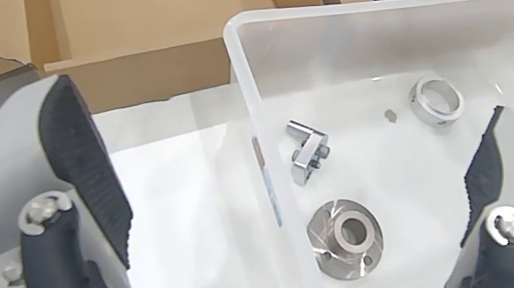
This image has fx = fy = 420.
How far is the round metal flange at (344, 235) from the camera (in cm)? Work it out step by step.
Physical size ≈ 5.6 cm
Endpoints: (333, 201), (360, 278)
Apparent size = √((360 - 333)² + (278 - 201)²) = 82 px
Depth = focal length × physical size / apparent size = 420 × 5.6 / 82 = 28.7 cm
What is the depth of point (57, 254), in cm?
7.6
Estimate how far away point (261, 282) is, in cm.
28.8
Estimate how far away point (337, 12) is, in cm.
31.3
